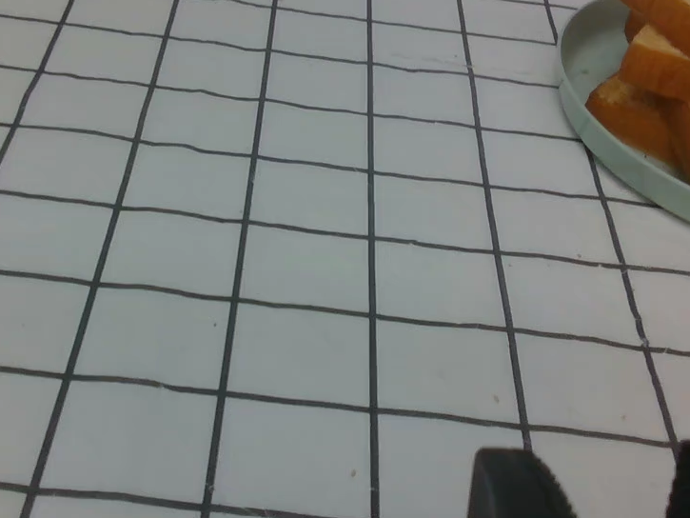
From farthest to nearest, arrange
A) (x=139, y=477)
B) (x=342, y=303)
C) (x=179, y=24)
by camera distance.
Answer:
(x=179, y=24) → (x=342, y=303) → (x=139, y=477)

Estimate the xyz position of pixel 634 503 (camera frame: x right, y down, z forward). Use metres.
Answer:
(0.085, 0.072, 0.259)

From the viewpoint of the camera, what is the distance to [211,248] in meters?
0.304

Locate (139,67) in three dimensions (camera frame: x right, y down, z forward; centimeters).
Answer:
(-9.0, -8.4, 37.5)

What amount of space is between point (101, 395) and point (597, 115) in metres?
0.249

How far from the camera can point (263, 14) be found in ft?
1.384

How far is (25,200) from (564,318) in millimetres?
197

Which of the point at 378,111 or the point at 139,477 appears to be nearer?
the point at 139,477

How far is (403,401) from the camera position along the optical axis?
27.0 cm

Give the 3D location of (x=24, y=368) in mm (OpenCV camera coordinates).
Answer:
(-98, 33, 255)

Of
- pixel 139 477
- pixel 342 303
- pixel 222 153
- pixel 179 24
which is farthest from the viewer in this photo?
pixel 179 24

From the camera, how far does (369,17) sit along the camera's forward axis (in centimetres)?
43.6

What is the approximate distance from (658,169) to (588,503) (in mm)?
173

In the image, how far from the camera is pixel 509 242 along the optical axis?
0.332 metres

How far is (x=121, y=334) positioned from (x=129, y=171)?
0.081m

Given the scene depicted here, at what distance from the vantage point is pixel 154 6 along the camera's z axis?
412 millimetres

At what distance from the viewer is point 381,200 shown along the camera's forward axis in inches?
13.32

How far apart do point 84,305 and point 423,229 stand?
0.425 feet

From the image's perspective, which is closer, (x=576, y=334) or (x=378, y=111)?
(x=576, y=334)

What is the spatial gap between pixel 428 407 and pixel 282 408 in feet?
0.153

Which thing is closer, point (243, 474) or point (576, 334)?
point (243, 474)

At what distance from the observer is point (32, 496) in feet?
0.741

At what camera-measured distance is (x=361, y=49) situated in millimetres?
413
